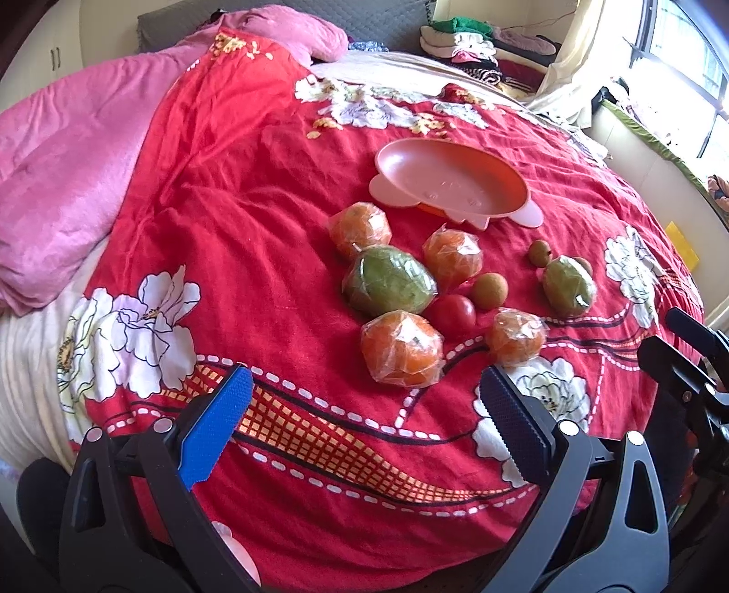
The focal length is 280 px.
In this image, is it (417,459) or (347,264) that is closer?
(417,459)

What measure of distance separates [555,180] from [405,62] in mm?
1080

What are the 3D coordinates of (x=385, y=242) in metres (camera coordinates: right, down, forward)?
(0.015, -0.033, 0.188)

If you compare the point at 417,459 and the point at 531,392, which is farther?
the point at 531,392

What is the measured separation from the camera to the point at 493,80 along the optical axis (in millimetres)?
1183

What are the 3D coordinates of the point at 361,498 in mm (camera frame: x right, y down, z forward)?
(-1, 104, 113)

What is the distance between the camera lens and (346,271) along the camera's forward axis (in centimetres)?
18.1

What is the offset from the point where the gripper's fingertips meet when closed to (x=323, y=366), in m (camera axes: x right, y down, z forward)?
(-0.020, 0.004, 0.010)

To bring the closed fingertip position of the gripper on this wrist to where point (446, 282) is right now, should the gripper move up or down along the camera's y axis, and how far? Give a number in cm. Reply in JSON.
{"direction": "up", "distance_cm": 4.1}

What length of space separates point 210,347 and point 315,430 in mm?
73

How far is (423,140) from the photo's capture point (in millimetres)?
277

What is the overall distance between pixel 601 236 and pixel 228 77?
0.50 meters

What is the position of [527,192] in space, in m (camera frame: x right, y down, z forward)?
(0.162, -0.098, 0.230)

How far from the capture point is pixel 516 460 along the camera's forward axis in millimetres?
70

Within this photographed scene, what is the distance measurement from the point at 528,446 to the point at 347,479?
9.0cm

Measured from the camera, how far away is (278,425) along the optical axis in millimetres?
123

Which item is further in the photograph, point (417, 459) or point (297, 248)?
point (297, 248)

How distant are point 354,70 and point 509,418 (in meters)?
1.00

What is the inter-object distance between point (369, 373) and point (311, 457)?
0.05m

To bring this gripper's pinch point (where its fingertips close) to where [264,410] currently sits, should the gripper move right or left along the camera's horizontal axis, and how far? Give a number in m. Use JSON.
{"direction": "left", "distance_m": 0.049}

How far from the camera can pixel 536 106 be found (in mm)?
1168

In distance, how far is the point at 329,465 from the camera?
0.386ft

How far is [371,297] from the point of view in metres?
0.16

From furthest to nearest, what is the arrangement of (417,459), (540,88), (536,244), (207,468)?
(540,88), (536,244), (417,459), (207,468)

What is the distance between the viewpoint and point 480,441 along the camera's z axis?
12.7cm

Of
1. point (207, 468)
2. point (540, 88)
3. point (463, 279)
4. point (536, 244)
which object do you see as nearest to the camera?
point (207, 468)

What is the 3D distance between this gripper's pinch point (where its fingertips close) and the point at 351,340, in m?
0.02
